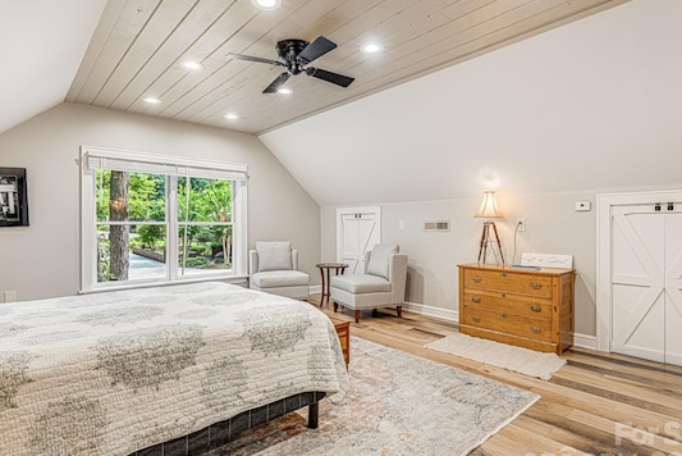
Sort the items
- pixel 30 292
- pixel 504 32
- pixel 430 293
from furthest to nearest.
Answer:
pixel 430 293 > pixel 30 292 > pixel 504 32

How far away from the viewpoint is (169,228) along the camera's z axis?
522 cm

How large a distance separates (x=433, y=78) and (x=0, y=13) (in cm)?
302

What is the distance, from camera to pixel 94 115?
178 inches

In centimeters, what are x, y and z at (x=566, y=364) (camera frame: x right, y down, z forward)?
(194, 118, 337)

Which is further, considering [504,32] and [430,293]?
[430,293]

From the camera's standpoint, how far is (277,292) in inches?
208

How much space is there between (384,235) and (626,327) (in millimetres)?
3079

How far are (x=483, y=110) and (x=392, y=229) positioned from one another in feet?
8.03

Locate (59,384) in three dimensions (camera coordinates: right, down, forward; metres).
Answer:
(-1.07, 0.60, 1.47)

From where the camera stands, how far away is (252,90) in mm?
3917

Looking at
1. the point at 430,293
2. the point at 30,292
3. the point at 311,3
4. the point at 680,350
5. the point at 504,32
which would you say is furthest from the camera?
the point at 430,293

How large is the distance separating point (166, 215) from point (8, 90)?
2.56 metres

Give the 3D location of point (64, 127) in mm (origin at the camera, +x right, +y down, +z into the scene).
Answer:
(-3134, -1138, 4330)

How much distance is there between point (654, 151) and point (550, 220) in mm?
1120

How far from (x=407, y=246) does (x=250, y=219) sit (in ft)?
7.86

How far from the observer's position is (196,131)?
5.34 m

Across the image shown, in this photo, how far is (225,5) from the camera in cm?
235

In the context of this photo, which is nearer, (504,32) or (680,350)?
(504,32)

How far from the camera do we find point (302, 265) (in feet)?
21.6

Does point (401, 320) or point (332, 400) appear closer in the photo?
point (332, 400)

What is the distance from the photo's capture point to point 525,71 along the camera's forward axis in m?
3.07

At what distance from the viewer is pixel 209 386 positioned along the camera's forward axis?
71.3 inches
